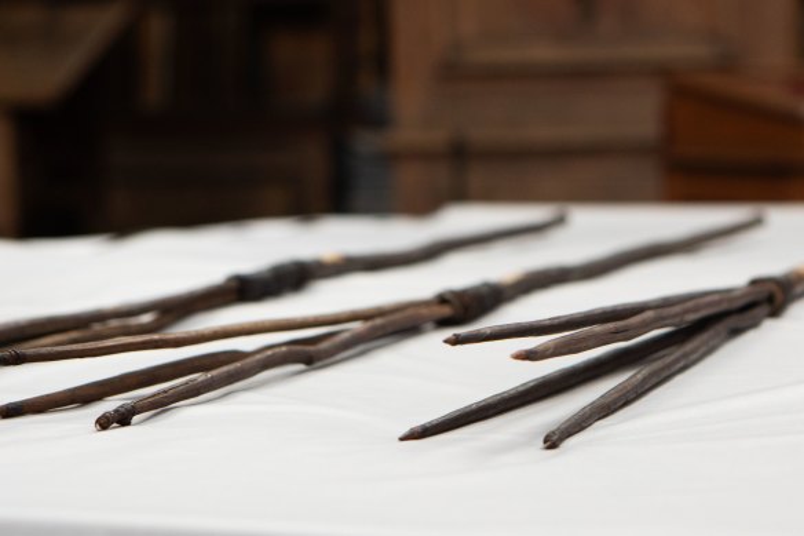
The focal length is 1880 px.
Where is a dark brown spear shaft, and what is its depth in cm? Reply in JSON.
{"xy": [394, 323], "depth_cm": 133.8}
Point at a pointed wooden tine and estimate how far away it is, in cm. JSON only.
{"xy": [554, 382], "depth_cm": 114.9}
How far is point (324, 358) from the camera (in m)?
1.26
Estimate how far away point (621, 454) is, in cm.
103.3
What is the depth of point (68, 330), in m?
1.34
